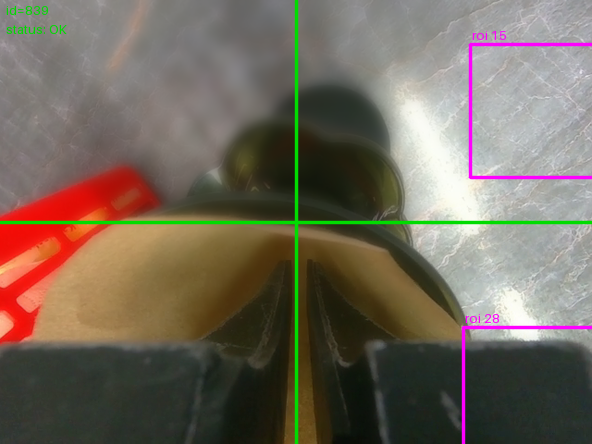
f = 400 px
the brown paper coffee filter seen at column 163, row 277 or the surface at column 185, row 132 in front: the brown paper coffee filter seen at column 163, row 277
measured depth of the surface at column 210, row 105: 11 in
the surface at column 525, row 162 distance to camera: 11 in
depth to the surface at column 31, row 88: 12 in
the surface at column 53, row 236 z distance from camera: 8 in
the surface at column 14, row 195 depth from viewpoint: 14 in
